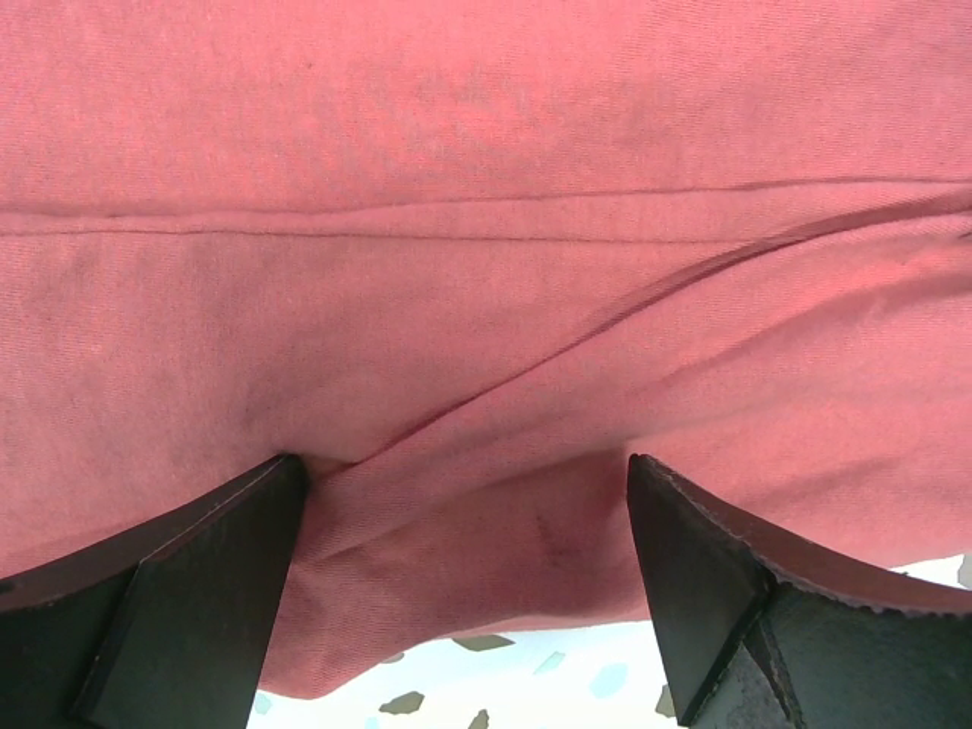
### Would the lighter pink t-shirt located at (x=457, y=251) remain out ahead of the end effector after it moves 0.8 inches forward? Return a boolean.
true

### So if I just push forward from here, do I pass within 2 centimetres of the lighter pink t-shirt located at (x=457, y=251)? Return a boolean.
false

